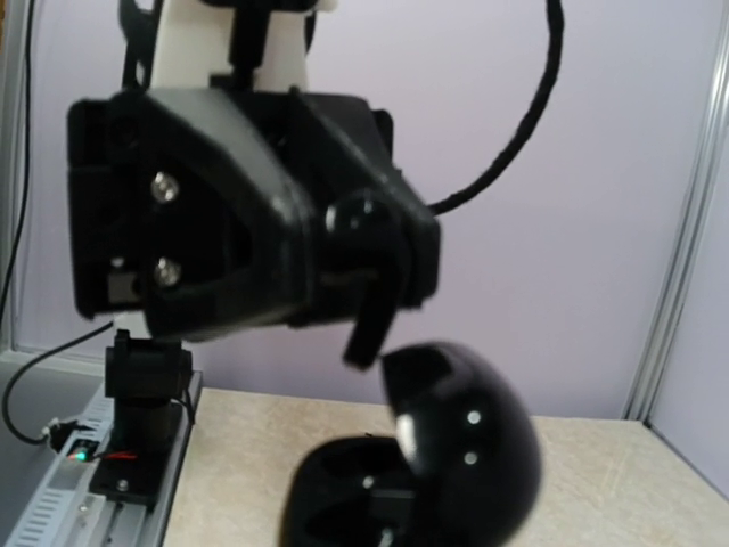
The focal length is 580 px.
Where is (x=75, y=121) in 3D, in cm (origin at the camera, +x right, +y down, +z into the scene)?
(-7.7, -4.1, 14.6)

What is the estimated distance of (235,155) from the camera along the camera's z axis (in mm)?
107

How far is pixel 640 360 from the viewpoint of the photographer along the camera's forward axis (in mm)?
940

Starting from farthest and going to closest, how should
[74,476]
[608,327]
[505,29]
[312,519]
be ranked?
[608,327] > [505,29] > [74,476] > [312,519]

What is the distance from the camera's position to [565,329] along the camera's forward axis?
2.959 feet

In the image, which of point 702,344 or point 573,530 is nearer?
point 573,530

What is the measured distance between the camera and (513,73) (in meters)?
0.78

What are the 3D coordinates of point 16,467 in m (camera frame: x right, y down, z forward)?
(-0.350, 0.199, 0.527)

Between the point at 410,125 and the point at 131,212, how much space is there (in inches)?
26.28

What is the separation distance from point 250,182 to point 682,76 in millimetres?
936

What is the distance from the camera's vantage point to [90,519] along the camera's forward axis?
482mm

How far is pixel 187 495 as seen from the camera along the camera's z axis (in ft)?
1.82

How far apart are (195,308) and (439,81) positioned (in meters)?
0.71

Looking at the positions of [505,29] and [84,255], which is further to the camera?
[505,29]

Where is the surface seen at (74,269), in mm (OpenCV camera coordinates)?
(-79, -1, 152)

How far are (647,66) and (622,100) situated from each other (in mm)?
70

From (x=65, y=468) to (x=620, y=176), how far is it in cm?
84.4

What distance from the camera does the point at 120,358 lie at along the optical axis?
0.54 metres

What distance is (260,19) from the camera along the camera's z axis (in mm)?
159

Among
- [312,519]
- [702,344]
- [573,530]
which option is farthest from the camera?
[702,344]

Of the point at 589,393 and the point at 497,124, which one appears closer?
the point at 497,124

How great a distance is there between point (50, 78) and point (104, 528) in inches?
22.30

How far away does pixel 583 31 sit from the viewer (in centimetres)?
77.5
